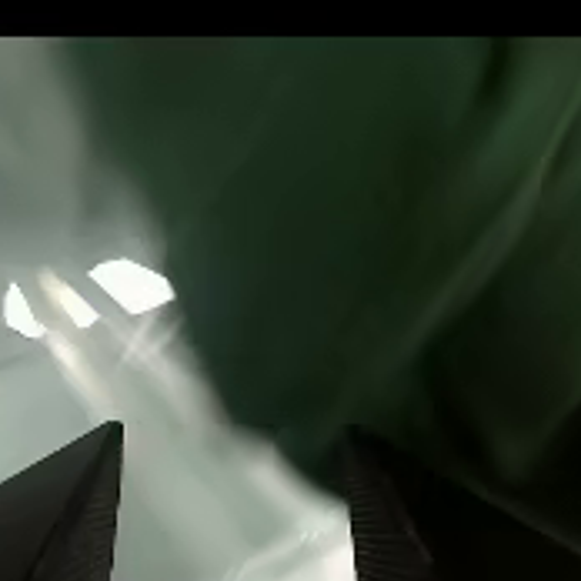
The scene depth at point (155, 232) is 17.6 centimeters.
Along the viewing axis, point (318, 522) lies beyond point (108, 161) by 12.4 centimeters.
Between point (248, 462) and point (51, 315), the one that lies farther from the camera is point (248, 462).
From the lens, point (15, 252) is about 15.5 centimeters away.
The vector from point (15, 252) to point (51, 315) has a length of 1.8 centimeters.
The picture puts point (38, 85) at a depth of 14.5 centimeters.
